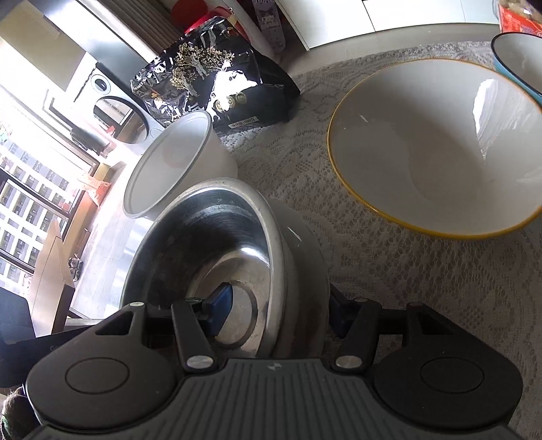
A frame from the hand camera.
Prompt: Tell me the distance between the camera and pixel (88, 305). (Unit: mm) Tell me briefly.
Response: Pixel (88, 305) sits about 1483 millimetres away.

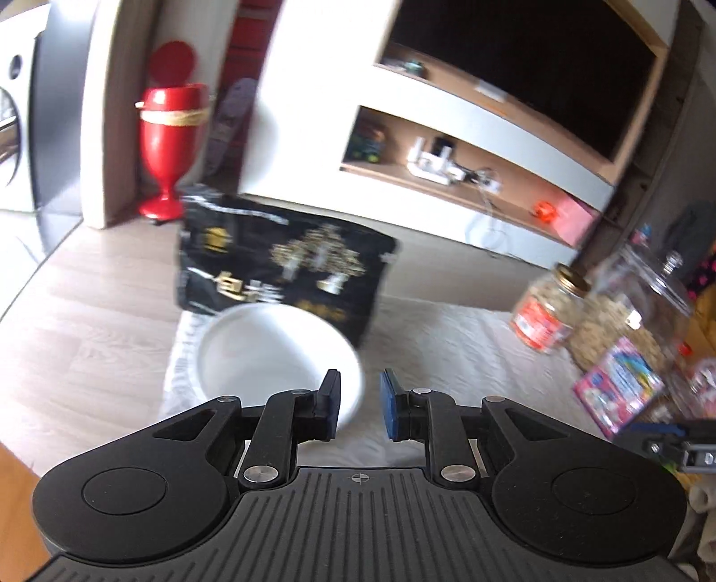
Prompt: Tell me the distance between the camera and pixel (402, 24). (Unit: mm) Tell me briefly.
Response: Pixel (402, 24) sits about 1165 millimetres away.

